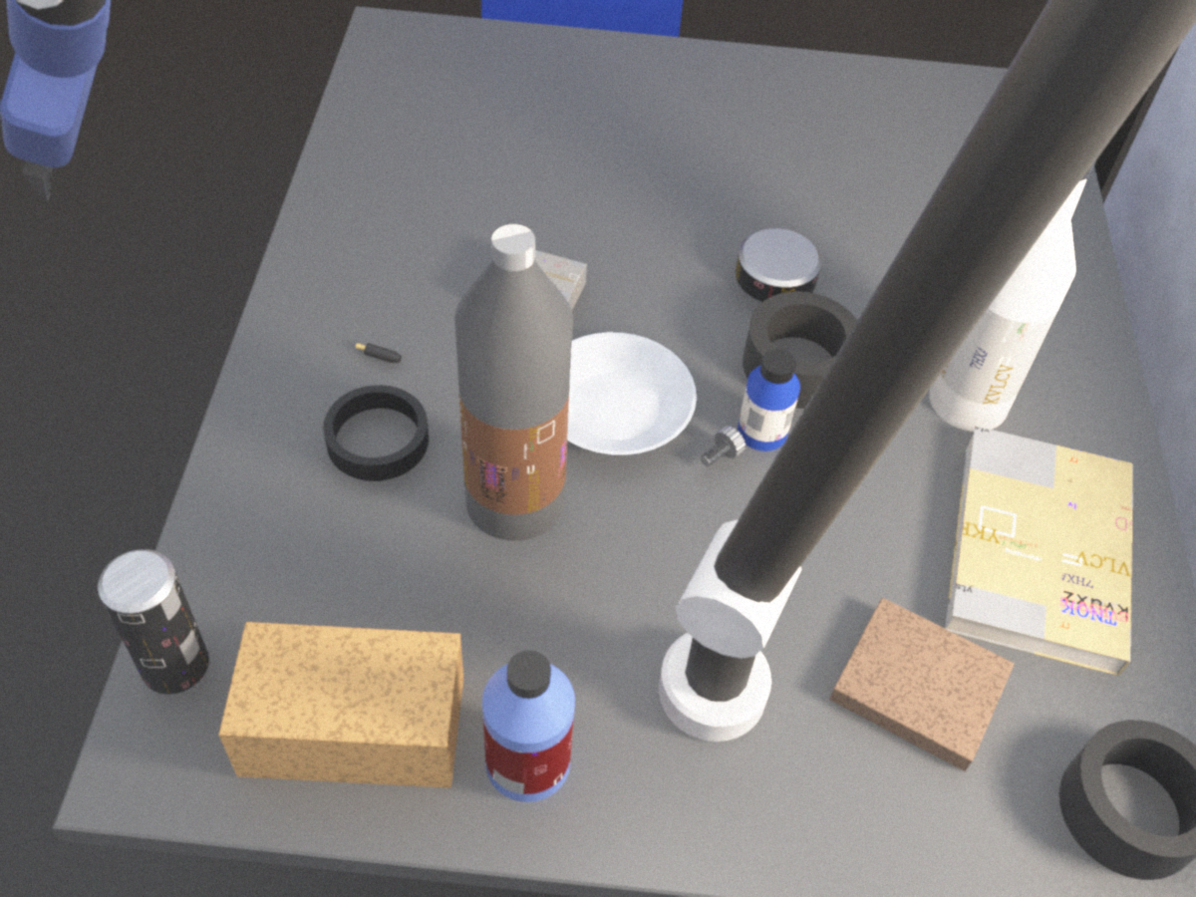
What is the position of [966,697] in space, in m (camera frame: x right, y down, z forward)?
(0.292, 0.197, 0.989)

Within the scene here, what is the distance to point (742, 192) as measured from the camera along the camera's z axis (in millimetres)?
1380

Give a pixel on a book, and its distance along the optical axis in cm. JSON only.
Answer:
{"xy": [1044, 551], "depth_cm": 107.3}

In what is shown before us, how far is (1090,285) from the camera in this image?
131.7 cm

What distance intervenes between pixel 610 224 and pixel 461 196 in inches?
6.50

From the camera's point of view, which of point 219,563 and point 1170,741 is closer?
point 1170,741

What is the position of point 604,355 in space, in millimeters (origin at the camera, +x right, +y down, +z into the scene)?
(6, -90, 1205)

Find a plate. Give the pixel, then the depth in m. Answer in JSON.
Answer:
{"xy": [627, 394], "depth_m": 1.188}

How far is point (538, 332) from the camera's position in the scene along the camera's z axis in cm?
89.7

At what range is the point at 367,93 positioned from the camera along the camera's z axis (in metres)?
1.456

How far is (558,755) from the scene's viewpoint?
0.896 m

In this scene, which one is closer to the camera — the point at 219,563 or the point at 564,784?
the point at 564,784

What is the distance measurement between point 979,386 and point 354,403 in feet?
1.877

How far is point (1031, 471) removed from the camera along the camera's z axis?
3.695 feet

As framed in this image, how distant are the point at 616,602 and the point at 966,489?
338 mm

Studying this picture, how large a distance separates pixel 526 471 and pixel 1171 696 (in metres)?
0.559

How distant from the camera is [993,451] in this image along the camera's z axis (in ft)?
3.735

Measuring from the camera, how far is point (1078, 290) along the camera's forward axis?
1311mm

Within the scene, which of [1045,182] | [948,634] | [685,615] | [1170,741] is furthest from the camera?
[948,634]
